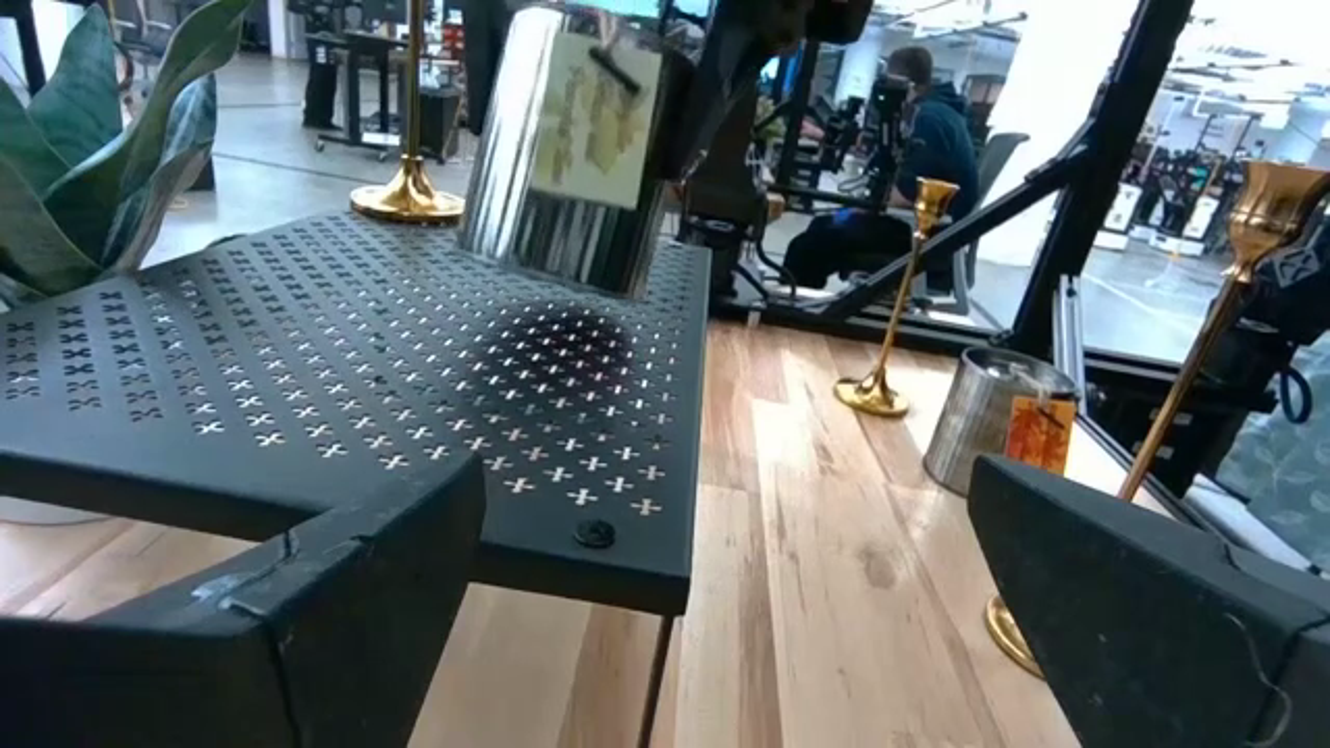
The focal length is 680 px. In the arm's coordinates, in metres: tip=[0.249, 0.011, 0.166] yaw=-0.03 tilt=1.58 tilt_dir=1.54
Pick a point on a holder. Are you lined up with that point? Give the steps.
Holder: pixel (412, 196)
Where the gripper would land if lowered straight down: (694, 672)
Error right in the image ~ -0.164 m
Error up in the image ~ 0.305 m
Image right, in the arm's axes = (cos(yaw), sin(yaw)) = (cos(-0.03), sin(-0.03)) = (1.000, -0.030)
Image up, in the arm's axes = (-sin(yaw), cos(yaw)) = (0.030, 1.000)
Move = error right * image right + error up * image up = -0.164 * (1.000, -0.030) + 0.305 * (0.030, 1.000) = (-0.155, 0.310) m
Goal = tip + move = (0.249, 0.011) + (-0.155, 0.310) = (0.094, 0.321) m
Distance to move = sqrt((-0.155)**2 + 0.310**2) = 0.347 m
Lined up (within 0.02 m)? 0.347 >= 0.02, so no
